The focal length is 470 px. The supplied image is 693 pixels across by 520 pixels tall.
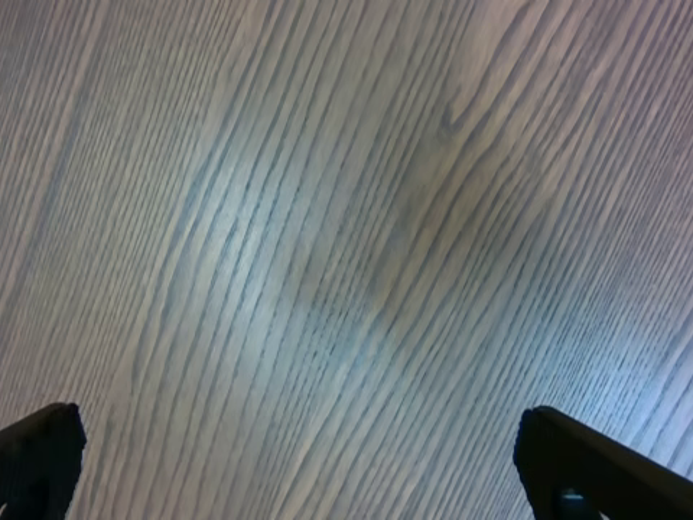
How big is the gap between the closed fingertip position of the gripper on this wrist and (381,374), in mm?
190

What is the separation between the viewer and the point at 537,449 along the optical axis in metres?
0.09

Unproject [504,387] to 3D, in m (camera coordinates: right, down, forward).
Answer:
(0.090, 0.073, 0.279)

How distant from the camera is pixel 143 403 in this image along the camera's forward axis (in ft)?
0.93

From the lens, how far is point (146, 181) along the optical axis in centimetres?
27.0

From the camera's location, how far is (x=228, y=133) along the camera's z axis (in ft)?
0.88

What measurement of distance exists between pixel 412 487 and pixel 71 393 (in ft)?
0.72

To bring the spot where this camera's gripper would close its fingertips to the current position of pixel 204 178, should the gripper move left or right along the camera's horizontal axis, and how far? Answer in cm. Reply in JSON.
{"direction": "left", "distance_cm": 7.4}

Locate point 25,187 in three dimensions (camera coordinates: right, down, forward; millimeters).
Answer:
(-200, -45, 271)

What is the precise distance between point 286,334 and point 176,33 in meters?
0.19

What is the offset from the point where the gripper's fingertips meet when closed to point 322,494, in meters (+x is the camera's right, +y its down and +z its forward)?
(-0.005, 0.109, 0.192)

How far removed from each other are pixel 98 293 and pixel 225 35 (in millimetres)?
173

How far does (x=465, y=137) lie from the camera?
26.7 cm

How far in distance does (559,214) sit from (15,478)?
10.63 inches

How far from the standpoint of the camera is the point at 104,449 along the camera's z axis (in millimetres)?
285

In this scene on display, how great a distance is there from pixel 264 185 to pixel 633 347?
8.90 inches

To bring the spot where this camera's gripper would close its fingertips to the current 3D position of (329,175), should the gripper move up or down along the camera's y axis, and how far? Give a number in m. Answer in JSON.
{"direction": "up", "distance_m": 0.083}

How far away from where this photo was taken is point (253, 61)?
264 millimetres

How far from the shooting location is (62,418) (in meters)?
0.08

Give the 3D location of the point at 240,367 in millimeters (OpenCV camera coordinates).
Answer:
(-65, 65, 279)

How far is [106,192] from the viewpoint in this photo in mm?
271

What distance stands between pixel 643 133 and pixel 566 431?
0.24m
